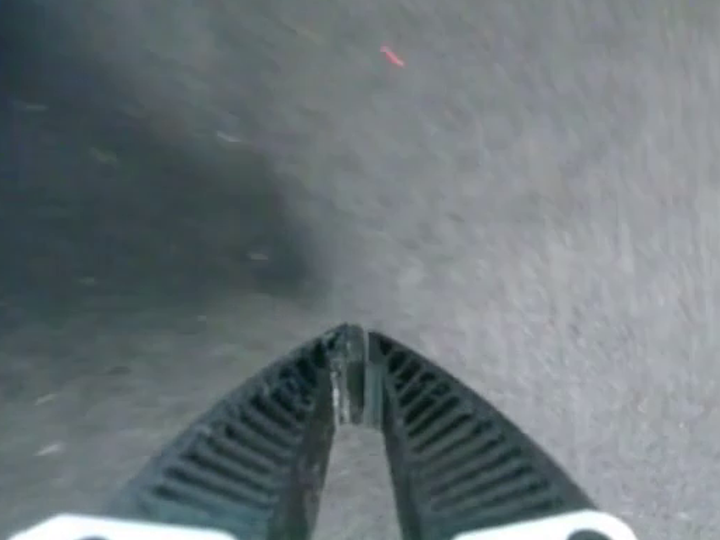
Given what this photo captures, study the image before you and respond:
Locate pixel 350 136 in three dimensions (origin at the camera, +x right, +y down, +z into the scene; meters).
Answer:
(-0.002, -0.030, 0.140)

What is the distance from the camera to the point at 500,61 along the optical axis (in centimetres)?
13.7

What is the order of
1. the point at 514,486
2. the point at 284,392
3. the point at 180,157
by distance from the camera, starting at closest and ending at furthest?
the point at 514,486 < the point at 284,392 < the point at 180,157

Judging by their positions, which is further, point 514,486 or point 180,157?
point 180,157

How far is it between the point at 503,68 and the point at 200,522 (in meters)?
0.11

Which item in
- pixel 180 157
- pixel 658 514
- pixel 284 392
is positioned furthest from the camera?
pixel 658 514

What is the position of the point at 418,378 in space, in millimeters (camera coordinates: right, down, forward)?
(11, 20, 116)

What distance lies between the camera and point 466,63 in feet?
0.45

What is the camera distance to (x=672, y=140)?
0.473ft

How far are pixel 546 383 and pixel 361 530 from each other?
60 millimetres

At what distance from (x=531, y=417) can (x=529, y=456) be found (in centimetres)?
7.2

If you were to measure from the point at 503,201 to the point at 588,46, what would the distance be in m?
0.04

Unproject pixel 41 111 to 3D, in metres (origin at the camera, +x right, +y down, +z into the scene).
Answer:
(-0.067, -0.033, 0.135)

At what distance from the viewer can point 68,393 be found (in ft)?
0.50

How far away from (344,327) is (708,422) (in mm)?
103

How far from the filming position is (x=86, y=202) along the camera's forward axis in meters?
0.14

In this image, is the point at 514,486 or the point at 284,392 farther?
the point at 284,392

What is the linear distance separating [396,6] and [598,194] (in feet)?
0.21

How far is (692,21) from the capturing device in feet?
0.45

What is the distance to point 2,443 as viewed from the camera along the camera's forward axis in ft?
0.51

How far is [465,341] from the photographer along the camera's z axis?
0.15 m

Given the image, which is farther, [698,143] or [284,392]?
[698,143]

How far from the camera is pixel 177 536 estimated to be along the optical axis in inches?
3.05
